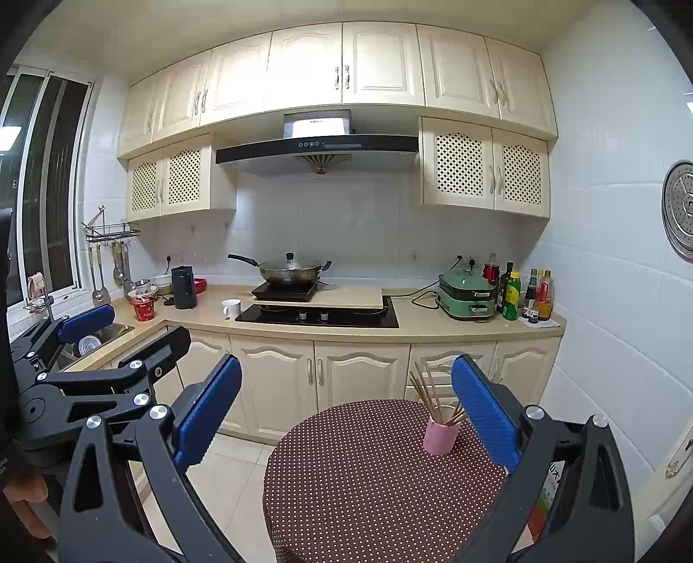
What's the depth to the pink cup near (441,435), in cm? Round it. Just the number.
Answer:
50
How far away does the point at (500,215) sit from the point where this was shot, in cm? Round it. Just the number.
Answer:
138
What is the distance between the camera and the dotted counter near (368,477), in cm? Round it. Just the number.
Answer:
47
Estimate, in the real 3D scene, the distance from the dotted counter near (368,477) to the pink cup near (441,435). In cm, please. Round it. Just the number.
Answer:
19
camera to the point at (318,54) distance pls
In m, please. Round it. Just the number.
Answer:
0.89
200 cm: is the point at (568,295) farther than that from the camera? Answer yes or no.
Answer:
no
